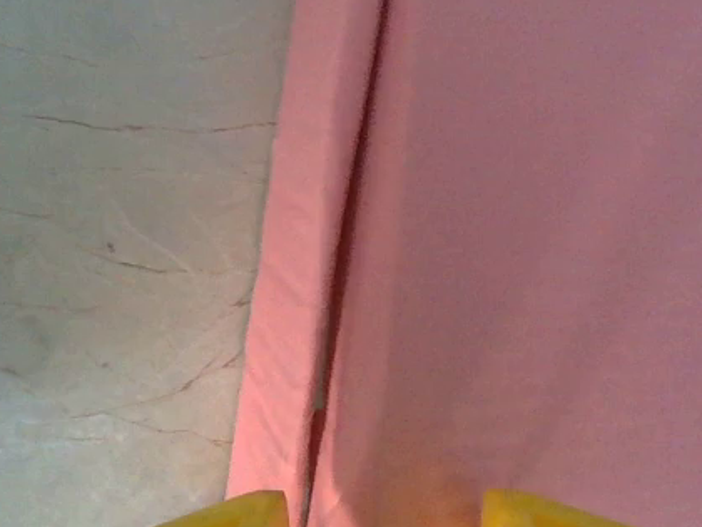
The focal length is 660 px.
In this photo, of the paper box @ (x=640, y=243) and point (x=440, y=67), the more distant one is the paper box @ (x=640, y=243).
In this photo, of point (x=214, y=87) and point (x=635, y=218), the more distant one is point (x=635, y=218).
The scene depth at point (x=417, y=322) is 0.124 meters.
